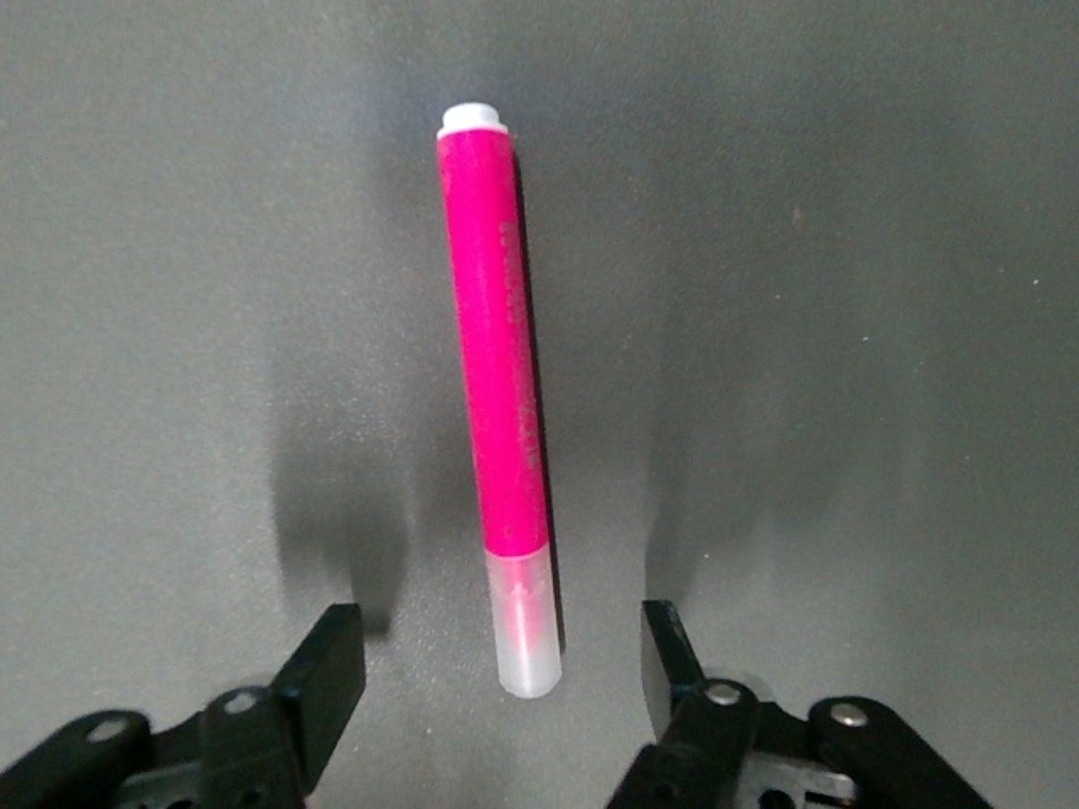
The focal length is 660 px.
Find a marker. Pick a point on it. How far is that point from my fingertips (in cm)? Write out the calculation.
Where the fingertips would meet: pixel (503, 658), depth ≈ 16.4 cm
Marker: pixel (503, 407), depth ≈ 14.5 cm
Forward = object depth − fingertip depth = 14.5 − 16.4 = -1.9 cm
Right of the fingertips ≈ 0.1 cm
Down from the fingertips ≈ -6.3 cm
Total distance = √(forward² + right² + down²) = √((-1.9)² + 0.1² + (-6.3)²) = 6.6 cm
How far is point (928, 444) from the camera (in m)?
0.164
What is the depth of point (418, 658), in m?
0.168
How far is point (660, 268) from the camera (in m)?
0.155
